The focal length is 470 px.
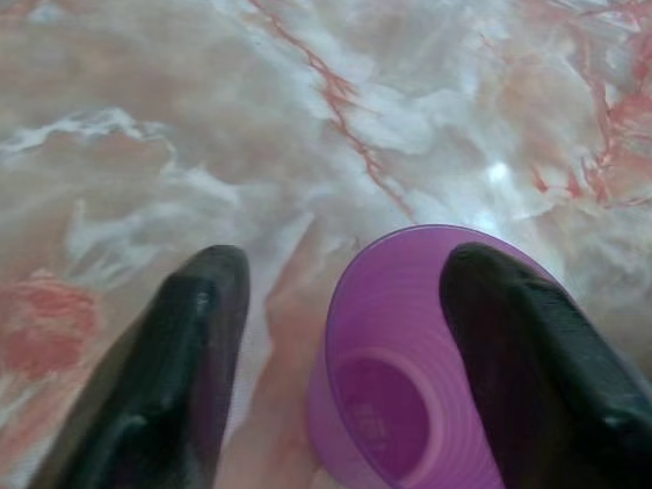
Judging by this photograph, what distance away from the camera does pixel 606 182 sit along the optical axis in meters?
0.284

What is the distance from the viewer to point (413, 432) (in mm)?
180

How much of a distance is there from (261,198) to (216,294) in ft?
0.488

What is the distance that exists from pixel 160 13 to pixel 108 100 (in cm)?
8.0

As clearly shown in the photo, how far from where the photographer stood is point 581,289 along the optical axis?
24.3 centimetres

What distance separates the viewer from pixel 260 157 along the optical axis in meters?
0.234

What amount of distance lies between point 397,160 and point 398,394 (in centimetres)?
12.5

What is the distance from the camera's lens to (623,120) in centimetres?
32.2

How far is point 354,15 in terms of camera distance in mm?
318

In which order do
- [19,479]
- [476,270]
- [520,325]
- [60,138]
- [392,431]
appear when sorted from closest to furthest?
1. [520,325]
2. [476,270]
3. [19,479]
4. [392,431]
5. [60,138]

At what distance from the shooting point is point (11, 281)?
0.174 meters

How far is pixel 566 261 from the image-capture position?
0.246m

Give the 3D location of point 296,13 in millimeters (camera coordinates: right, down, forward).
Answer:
(-20, -153, 304)

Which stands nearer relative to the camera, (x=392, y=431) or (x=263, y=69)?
(x=392, y=431)

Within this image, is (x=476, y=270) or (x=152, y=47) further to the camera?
(x=152, y=47)

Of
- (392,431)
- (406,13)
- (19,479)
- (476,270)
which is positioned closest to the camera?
(476,270)

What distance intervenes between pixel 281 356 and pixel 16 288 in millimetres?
103

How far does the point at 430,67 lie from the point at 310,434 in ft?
0.787

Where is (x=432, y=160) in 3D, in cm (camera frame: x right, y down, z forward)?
(5.8, -4.6, 26.1)

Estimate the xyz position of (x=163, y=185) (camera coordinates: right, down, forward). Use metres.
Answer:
(-0.075, -0.027, 0.212)

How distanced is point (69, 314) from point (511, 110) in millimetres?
273

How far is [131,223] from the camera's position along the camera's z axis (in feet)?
0.650

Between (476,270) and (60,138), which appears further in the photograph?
(60,138)
